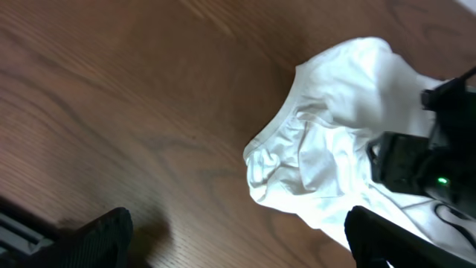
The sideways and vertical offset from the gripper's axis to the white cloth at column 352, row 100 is 20.0 cm to the right and 6.1 cm down.
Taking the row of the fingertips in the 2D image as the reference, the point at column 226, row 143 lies above it.
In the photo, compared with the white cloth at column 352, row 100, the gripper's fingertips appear lower.
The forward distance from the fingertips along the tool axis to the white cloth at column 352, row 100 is 34.0 cm.
